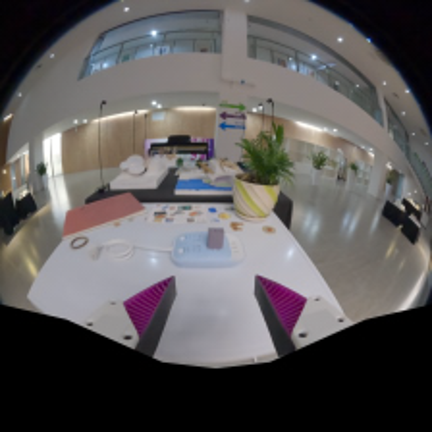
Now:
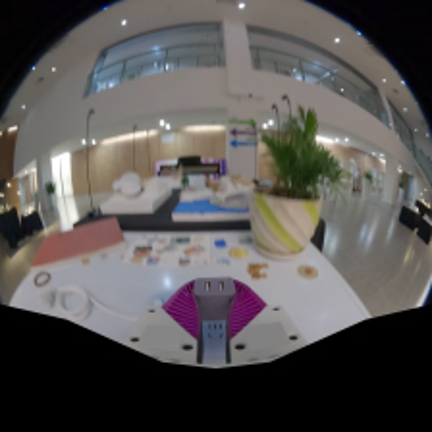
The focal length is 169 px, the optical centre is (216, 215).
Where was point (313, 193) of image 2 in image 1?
[272, 182]
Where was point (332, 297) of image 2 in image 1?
[283, 245]
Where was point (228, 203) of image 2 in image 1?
[217, 182]
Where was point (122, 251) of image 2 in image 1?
[145, 215]
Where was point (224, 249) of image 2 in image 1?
[215, 213]
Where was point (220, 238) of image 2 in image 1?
[212, 206]
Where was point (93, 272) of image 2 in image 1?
[127, 230]
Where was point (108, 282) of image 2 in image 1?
[142, 234]
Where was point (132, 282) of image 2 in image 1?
[159, 232]
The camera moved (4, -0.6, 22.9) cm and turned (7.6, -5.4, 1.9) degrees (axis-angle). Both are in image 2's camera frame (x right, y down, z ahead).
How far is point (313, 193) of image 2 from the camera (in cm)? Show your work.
Same point in image 1: (272, 182)
Lens distortion: too large to triangulate
Depth ≈ 30.5 cm
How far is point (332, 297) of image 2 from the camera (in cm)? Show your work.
Same point in image 1: (283, 245)
Lens distortion: too large to triangulate
Depth ≈ 23.1 cm
